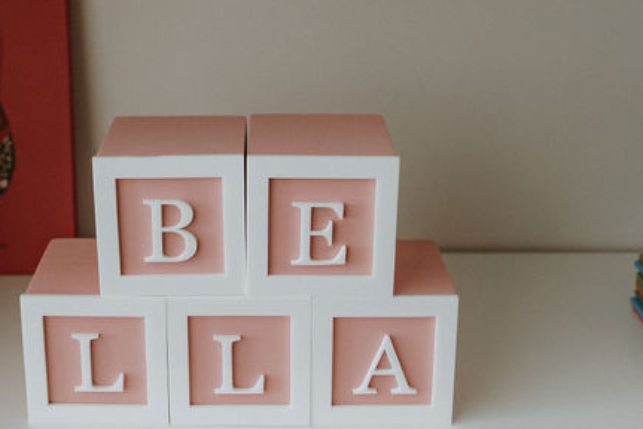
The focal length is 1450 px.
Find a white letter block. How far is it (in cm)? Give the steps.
Position in the image: (90, 346)
Edges: (45, 249), (128, 425)
Apparent span = √((128 - 45)² + (425 - 249)²) = 195 px
Actual span ≈ 9.6 cm
Distance = focal length × actual span / apparent span = 1450 × 9.6 / 195 = 71.4 cm
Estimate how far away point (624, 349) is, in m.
0.799
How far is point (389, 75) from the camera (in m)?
0.883
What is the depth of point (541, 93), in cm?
88.8
